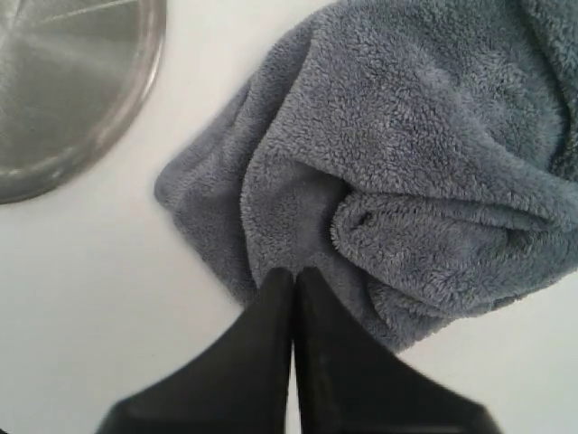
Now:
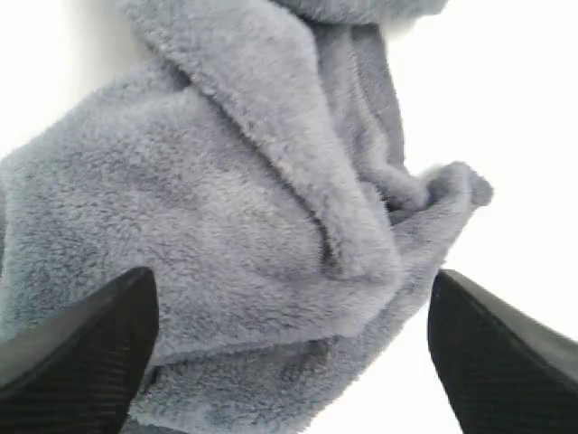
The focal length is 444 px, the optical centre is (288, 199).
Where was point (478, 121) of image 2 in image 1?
out of view
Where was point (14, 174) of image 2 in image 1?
[331, 13]
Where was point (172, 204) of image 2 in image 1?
[440, 65]
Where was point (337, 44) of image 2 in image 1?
out of view
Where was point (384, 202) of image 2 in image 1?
out of view
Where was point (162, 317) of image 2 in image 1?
[405, 152]
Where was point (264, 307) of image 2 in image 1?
[493, 166]
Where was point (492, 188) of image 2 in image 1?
out of view
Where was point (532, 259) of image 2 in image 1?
out of view
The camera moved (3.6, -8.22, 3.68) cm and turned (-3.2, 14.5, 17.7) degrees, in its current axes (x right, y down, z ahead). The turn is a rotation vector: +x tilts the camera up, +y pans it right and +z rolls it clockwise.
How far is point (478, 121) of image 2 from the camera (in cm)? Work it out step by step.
Match in image 1: out of view, so can't triangulate
Depth by eye ≈ 26.1 cm
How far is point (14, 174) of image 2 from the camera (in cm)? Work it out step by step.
Match in image 1: (331, 13)
Lens distortion: small
With the camera's turn undone = (331, 13) rotated by (3.2, -14.5, -17.7) degrees = (153, -8)
Shift in y = -8 - 174 = -182 px
Pixels from centre = -8 - 199 = -207 px
Depth = (focal length × move down - pixels from centre × move ahead) / shift = (444 × (-8.22) - (-207) × 3.68) / (-182) = (-3649.68 - (-761.76)) / (-182) = -2887.92 / (-182) = 15.9 cm
